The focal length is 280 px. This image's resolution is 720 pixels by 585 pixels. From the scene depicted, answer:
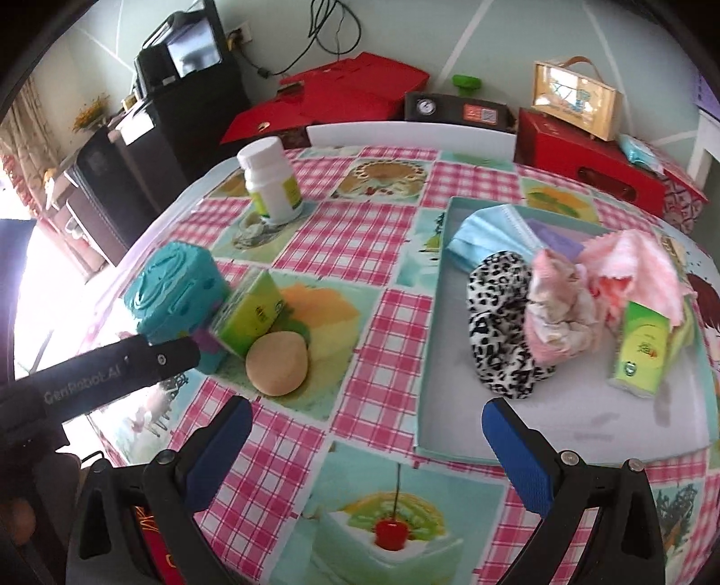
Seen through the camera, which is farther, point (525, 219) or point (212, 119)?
point (212, 119)

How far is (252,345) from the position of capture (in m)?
0.204

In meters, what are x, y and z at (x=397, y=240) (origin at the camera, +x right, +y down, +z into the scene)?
(0.032, -0.077, 0.265)

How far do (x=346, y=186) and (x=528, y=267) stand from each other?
266mm

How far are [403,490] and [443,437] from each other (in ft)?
0.136

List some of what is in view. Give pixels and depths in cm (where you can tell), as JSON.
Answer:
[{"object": "pink cloth", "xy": [630, 266]}, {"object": "leopard-print scrunchie", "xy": [500, 324], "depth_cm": 15.9}, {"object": "small yellow bag", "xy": [575, 99]}, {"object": "green tissue pack", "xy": [641, 351]}, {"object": "pale teal tray", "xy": [431, 360]}, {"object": "tan round sponge", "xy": [276, 365], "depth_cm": 19.0}]

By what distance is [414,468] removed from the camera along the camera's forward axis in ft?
0.490

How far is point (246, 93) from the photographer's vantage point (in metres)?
0.600

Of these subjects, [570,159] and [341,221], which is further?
[570,159]

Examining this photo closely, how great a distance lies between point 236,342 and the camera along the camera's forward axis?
0.190 meters

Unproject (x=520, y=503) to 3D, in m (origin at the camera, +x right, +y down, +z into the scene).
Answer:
(0.096, 0.115, 0.122)

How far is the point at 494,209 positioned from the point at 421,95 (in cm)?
32.2

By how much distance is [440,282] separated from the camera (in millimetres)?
205

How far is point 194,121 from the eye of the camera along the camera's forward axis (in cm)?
51.0

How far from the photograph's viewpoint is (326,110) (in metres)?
0.437

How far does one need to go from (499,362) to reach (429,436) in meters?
0.064

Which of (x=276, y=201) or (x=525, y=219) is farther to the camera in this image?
(x=276, y=201)

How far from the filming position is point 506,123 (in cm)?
34.6
